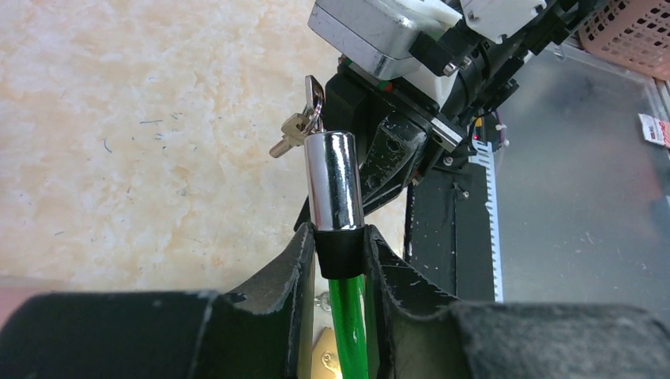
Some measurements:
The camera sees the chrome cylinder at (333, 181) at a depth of 0.12 m.
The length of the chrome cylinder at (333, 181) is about 0.04 m.
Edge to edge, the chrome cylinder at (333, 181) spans 0.02 m.
